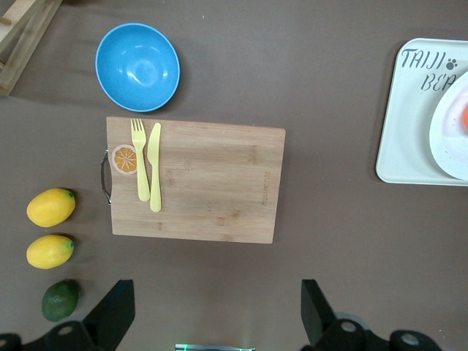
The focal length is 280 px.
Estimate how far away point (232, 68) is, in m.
0.504
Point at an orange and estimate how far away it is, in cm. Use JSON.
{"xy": [124, 153], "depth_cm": 52.5}
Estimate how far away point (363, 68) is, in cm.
51.0
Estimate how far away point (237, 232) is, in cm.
57.8
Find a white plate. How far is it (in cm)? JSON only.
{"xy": [449, 131], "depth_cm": 54.3}
